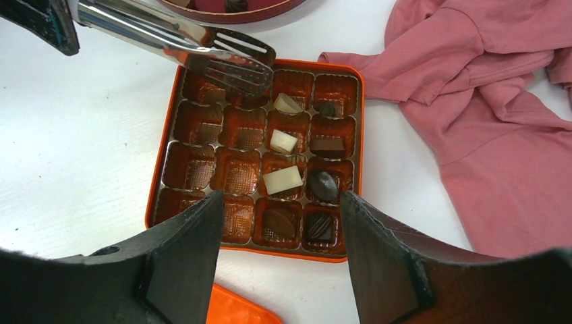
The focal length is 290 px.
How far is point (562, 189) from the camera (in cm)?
30.7
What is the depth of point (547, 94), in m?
0.34
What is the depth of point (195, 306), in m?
0.10
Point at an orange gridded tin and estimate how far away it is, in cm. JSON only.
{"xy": [217, 156], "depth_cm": 28.0}
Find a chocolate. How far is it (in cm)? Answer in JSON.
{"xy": [322, 183], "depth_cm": 28.4}
